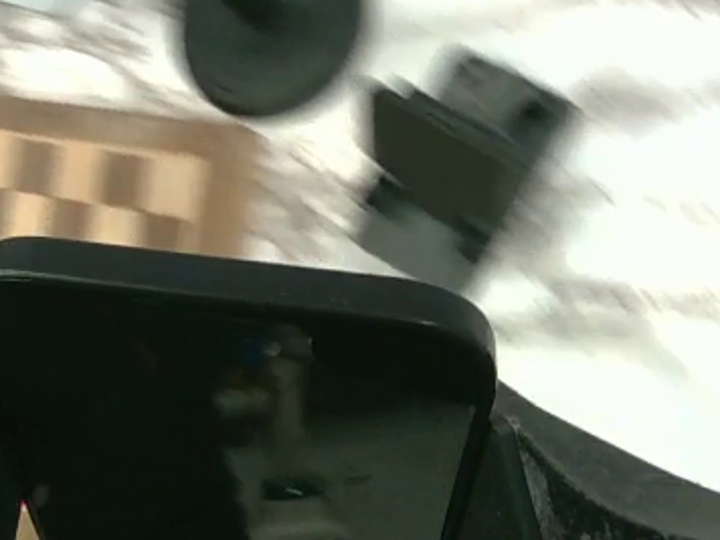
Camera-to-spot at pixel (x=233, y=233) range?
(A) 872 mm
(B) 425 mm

(B) 425 mm

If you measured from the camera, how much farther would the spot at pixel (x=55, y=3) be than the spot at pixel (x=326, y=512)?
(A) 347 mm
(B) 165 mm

(A) 347 mm

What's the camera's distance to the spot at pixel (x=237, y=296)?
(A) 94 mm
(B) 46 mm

(A) 94 mm

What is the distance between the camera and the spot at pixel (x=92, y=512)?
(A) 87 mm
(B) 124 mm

(B) 124 mm

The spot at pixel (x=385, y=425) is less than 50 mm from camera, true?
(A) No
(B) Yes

(A) No

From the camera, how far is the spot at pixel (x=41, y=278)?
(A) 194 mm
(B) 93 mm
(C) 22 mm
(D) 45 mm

(B) 93 mm

